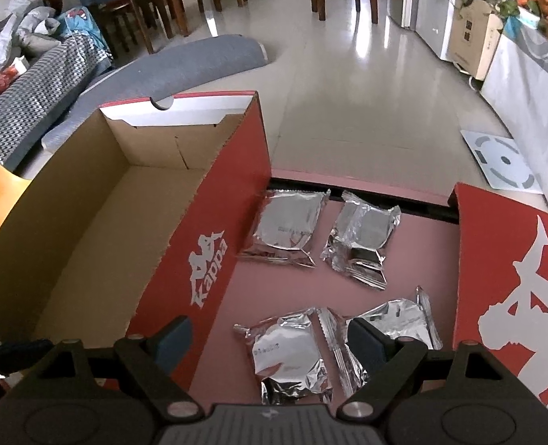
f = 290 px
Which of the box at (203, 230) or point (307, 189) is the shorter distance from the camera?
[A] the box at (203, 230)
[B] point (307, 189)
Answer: A
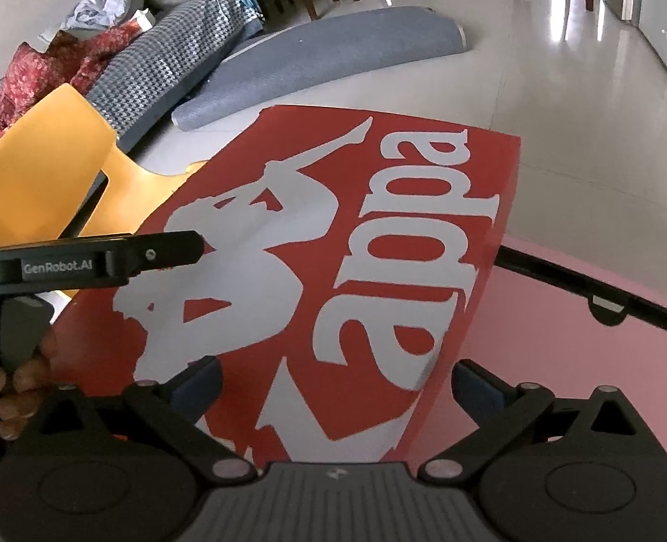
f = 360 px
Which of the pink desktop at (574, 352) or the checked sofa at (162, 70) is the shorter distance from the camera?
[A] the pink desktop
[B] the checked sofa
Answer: A
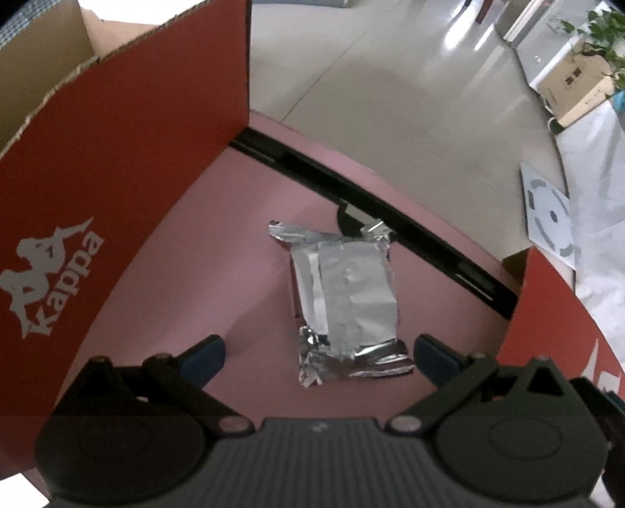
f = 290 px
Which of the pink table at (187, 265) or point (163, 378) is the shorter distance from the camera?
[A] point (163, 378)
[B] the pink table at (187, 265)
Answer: A
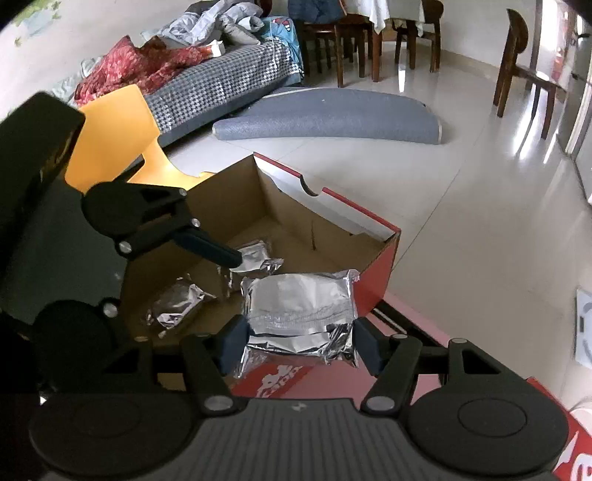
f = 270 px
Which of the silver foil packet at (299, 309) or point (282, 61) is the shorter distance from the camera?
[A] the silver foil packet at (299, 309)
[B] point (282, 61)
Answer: A
